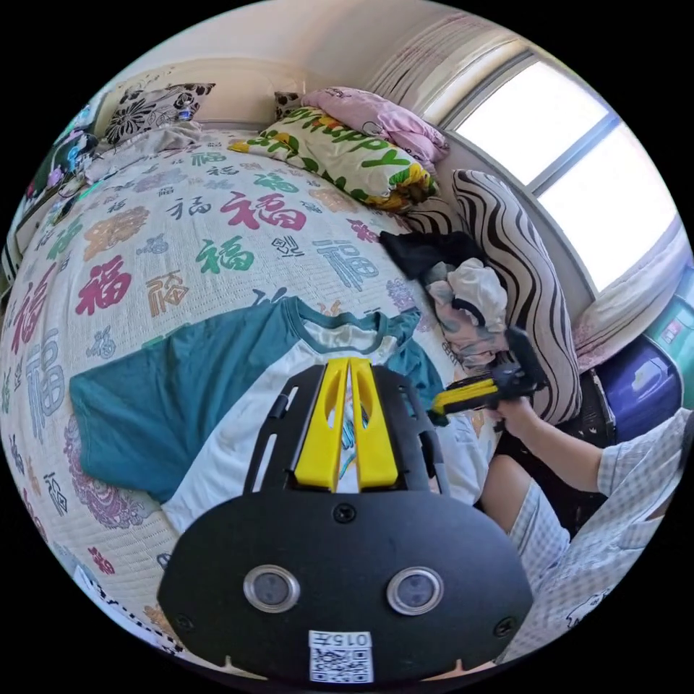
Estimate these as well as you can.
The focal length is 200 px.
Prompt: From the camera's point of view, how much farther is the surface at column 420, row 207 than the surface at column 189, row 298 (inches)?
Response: roughly 22.8 inches

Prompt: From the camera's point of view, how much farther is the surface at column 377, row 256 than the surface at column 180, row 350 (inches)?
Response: roughly 14.0 inches

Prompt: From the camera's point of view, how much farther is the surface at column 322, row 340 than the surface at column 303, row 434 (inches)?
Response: roughly 11.2 inches

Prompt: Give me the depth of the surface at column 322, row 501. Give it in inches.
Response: roughly 1.9 inches

